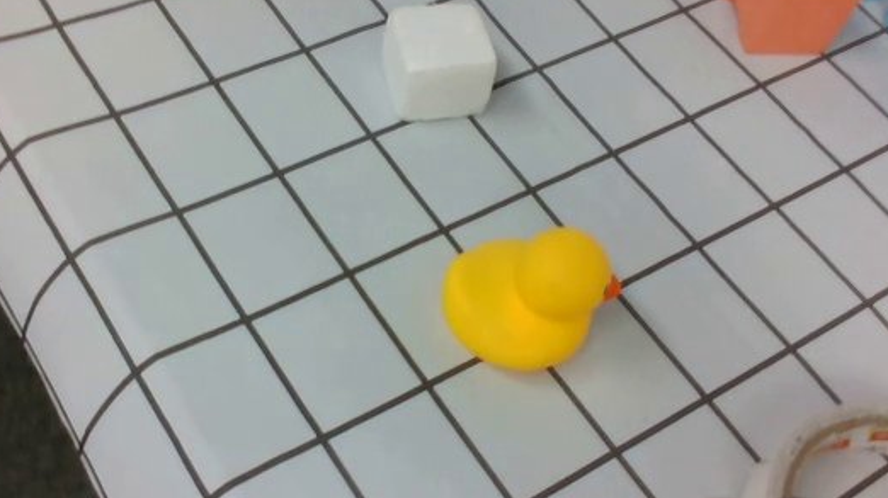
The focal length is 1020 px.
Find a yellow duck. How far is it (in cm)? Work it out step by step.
Pixel: (526, 296)
Edges: (519, 240), (546, 368)
Apparent size = √((546 - 519)² + (368 - 240)²) = 131 px
Actual size ≈ 4.4 cm
Distance = focal length · actual size / apparent size = 1020 · 4.4 / 131 = 34.3 cm
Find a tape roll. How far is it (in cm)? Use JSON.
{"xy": [817, 447], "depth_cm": 32.7}
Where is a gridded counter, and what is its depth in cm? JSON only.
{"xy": [237, 213], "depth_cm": 36.6}
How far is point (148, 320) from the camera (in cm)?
33.9
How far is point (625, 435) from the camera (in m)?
0.341
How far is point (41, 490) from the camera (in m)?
1.036
